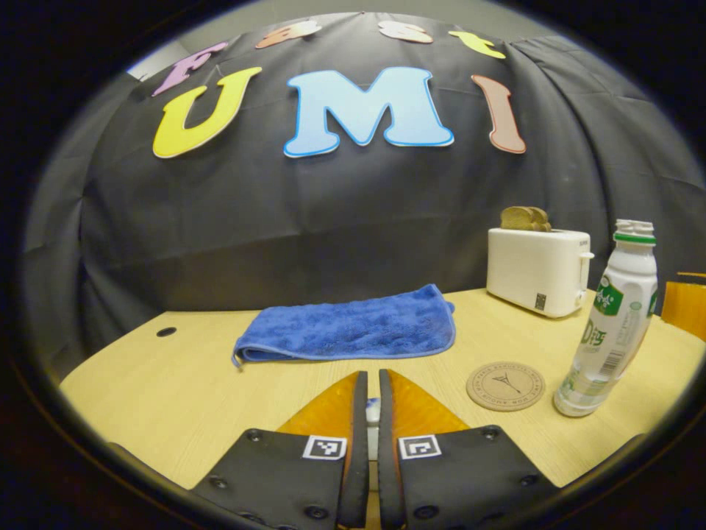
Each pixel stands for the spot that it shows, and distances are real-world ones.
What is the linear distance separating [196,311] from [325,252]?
1.430 feet

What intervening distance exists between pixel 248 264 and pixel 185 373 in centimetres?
32.1

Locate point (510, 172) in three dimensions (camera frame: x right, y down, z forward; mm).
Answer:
(377, -259, 431)

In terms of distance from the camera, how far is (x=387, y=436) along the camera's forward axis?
6.8cm

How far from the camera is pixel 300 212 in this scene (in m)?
0.49

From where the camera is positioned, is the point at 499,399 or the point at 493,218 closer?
the point at 499,399

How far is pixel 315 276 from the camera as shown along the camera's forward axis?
520 mm

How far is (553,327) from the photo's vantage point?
267mm

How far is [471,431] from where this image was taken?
5.7 cm

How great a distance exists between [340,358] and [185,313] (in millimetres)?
524

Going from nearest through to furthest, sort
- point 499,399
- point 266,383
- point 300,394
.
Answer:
point 499,399
point 300,394
point 266,383

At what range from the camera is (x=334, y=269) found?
0.52 meters

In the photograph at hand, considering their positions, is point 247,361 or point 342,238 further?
point 342,238

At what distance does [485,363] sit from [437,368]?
0.207 ft

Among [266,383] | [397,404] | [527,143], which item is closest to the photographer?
[397,404]

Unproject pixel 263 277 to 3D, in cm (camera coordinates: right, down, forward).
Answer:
(-21.2, 3.2, 52.3)

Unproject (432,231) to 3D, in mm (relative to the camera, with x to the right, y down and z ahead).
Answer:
(174, -84, 488)

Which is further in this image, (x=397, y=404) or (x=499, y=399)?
(x=499, y=399)

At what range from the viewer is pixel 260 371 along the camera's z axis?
0.949 feet

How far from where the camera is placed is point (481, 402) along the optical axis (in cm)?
16.8

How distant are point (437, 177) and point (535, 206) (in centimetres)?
27.2

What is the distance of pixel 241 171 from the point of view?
1.554 ft

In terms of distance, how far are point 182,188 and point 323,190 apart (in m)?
0.39
